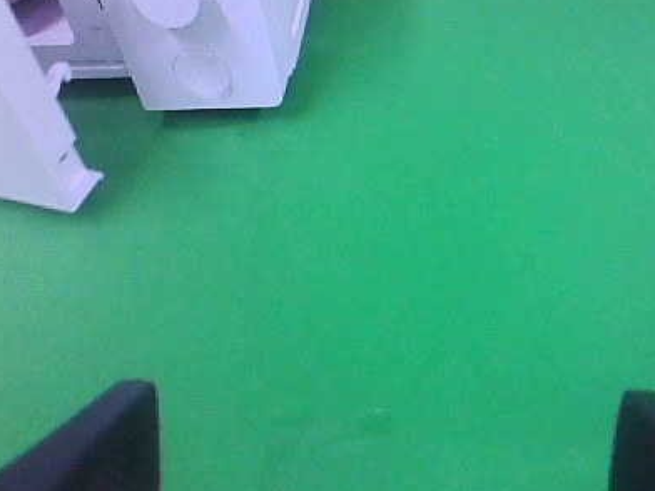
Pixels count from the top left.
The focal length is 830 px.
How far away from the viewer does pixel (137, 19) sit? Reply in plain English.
0.490m, roughly.
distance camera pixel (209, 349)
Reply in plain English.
That's 0.440m.
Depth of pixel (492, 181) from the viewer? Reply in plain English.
That's 0.487m.
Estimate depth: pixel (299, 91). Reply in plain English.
Looks like 0.562m.
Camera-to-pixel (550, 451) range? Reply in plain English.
I'd estimate 0.377m.
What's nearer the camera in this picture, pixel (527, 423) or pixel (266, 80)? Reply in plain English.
Closer: pixel (527, 423)
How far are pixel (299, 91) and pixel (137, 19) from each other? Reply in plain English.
~0.119m
